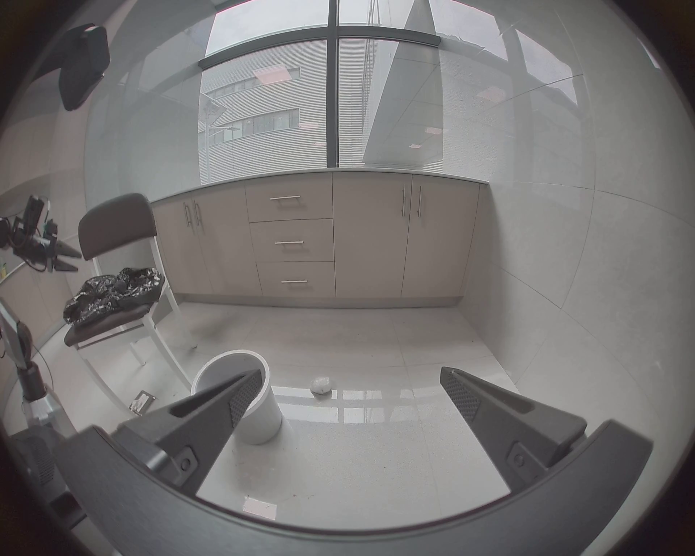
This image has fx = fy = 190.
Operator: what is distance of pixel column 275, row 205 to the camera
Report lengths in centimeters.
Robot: 86
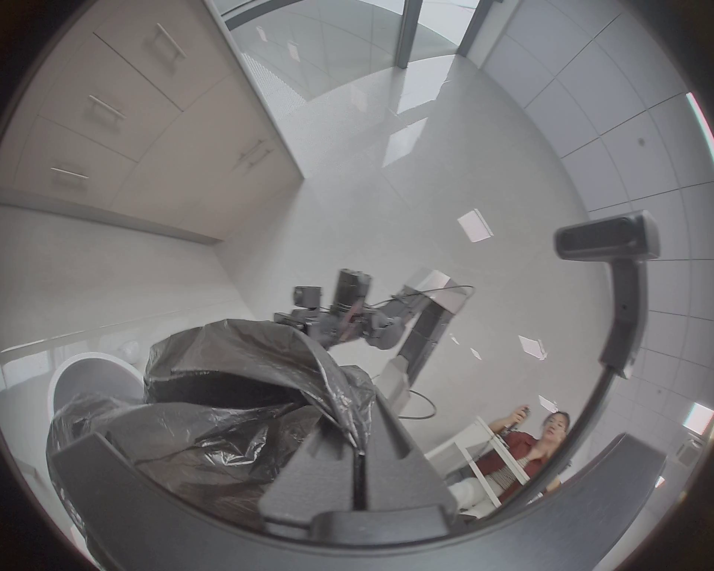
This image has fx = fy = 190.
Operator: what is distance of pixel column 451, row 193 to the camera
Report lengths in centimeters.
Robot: 111
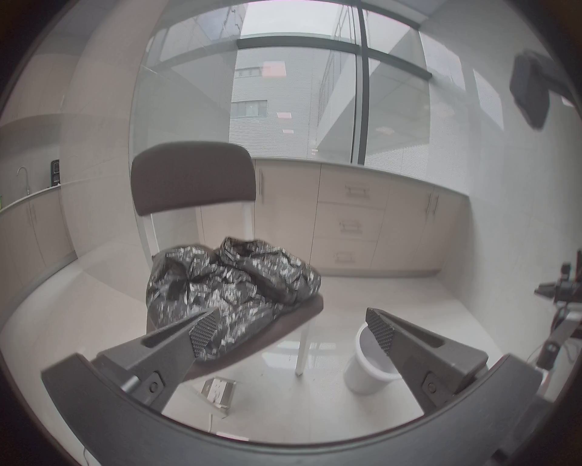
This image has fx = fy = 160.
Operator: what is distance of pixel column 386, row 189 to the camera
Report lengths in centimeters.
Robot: 86
